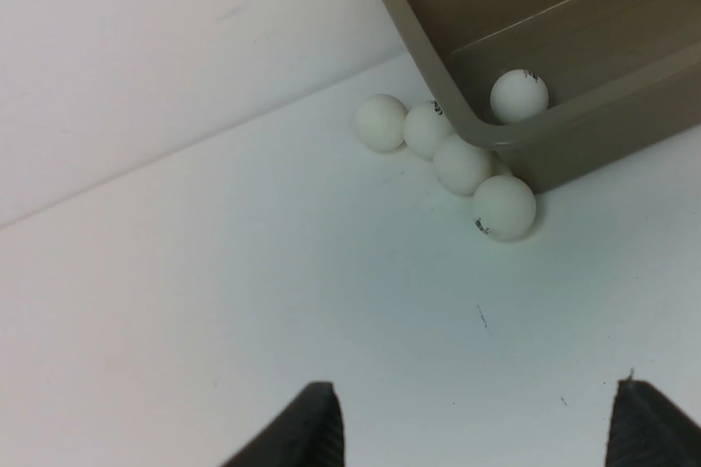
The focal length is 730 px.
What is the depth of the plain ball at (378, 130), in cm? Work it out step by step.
Physical span ≈ 3.9 cm
Edge pixels: (376, 151), (383, 95)
Span in the image = √((383 - 376)² + (151 - 95)²) = 56 px
Distance = focal length × physical span / span in the image = 730 × 3.9 / 56 = 50.8 cm
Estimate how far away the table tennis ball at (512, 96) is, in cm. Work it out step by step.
Physical span ≈ 3.7 cm
Edge pixels: (491, 105), (545, 84)
Span in the image = √((545 - 491)² + (105 - 84)²) = 58 px
Distance = focal length × physical span / span in the image = 730 × 3.7 / 58 = 46.6 cm
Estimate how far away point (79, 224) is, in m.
0.54
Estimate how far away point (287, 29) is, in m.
0.53
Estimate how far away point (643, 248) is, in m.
0.43
